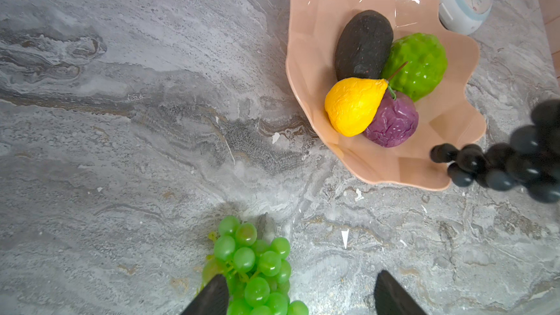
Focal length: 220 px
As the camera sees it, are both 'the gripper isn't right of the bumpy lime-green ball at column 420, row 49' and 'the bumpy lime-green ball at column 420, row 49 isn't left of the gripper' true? yes
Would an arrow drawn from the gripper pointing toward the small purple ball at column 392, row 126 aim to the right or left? right
